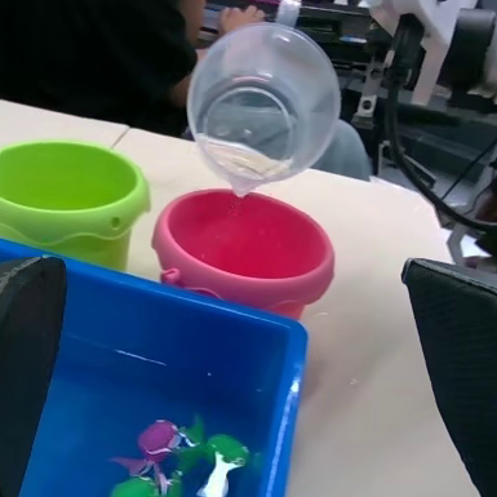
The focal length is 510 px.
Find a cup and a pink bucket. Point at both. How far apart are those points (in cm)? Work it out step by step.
Cup: pixel (262, 103), depth ≈ 33.4 cm
Pink bucket: pixel (245, 247), depth ≈ 37.8 cm
Difference across the image ≈ 9.1 cm
Depth difference = 37.8 − 33.4 = 4.4 cm
Distance = √(difference across the image² + depth difference²) = √(9.1² + 4.4²) = 10.1 cm
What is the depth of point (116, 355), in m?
0.312
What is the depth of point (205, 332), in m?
0.289
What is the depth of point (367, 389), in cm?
35.9
